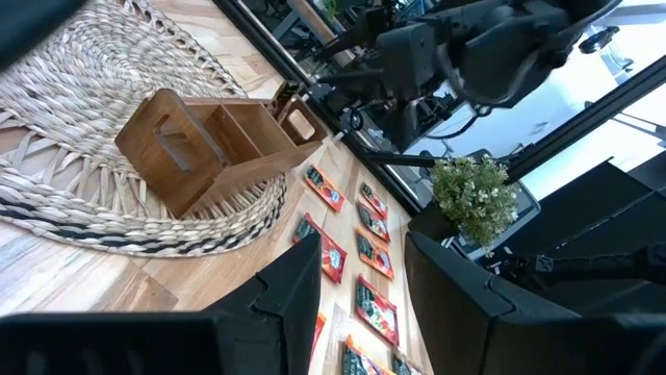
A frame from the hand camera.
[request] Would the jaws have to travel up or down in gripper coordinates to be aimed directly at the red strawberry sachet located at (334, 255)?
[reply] down
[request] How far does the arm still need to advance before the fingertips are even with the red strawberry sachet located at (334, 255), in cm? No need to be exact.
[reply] 26
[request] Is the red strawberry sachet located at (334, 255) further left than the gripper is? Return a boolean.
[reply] True
